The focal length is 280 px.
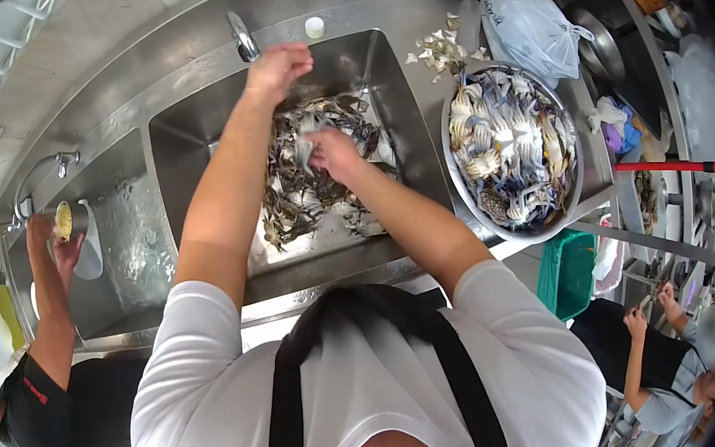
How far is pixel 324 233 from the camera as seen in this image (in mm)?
902

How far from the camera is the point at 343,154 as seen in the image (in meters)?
0.46

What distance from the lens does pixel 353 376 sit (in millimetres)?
203

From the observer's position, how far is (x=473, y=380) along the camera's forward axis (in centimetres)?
17.7

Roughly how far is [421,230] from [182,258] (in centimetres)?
30.8

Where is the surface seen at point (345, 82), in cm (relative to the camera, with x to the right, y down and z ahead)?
(-3.3, -46.5, 83.8)

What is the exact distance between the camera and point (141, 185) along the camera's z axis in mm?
692

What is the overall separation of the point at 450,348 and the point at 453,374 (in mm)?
32

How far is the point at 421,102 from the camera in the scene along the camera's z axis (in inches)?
21.53

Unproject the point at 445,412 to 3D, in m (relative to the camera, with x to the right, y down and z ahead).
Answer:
(0.066, 0.132, 0.157)

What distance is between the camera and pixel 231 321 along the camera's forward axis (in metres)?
0.24

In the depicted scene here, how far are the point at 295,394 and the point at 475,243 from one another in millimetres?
285

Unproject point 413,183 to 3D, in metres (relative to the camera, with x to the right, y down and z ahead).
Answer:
(0.174, -0.123, 0.843)

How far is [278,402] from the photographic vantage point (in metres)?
0.17

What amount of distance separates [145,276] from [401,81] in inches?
38.18

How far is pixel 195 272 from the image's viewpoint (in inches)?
10.44
